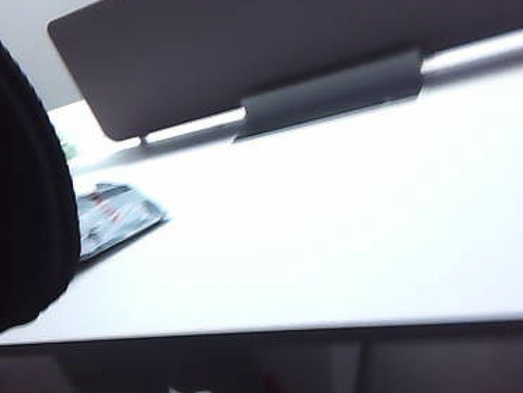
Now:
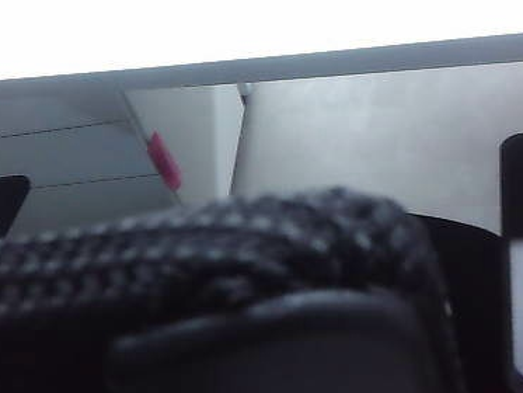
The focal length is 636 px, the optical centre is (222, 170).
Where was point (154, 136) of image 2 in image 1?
[272, 379]
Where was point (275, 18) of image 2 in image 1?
[357, 292]
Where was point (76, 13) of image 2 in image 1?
[202, 281]
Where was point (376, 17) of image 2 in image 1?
[438, 295]
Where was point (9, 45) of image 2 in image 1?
[150, 308]
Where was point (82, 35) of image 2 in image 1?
[206, 301]
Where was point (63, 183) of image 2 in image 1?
out of view
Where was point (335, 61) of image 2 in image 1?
[406, 332]
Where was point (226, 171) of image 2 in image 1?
out of view
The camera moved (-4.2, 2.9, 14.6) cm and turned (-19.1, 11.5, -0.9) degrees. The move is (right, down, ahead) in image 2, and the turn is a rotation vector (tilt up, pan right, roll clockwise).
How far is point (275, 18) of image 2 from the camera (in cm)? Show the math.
In image 1: (357, 292)
Lens distortion: small
Without the rotation = (357, 292) rotated by (19.1, -11.5, 0.9) degrees = (225, 78)
Parallax in y = 78 - 18 = 60 px
Pixels from centre = 78 - 170 = -92 px
Depth = (focal length * move down - pixels from centre * move ahead) / parallax = (636 * 2.9 - (-92) * 14.6) / 60 = (1844.4 - (-1343.2)) / 60 = 3187.6 / 60 = 53.1 cm
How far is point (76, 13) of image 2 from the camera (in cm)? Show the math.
In image 1: (202, 281)
Lens distortion: small
Without the rotation = (202, 281) rotated by (19.1, -11.5, 0.9) degrees = (71, 65)
Parallax in y = 65 - 13 = 52 px
Pixels from centre = 65 - 170 = -105 px
Depth = (focal length * move down - pixels from centre * move ahead) / parallax = (636 * 2.9 - (-105) * 14.6) / 52 = (1844.4 - (-1533)) / 52 = 3377.4 / 52 = 65.0 cm
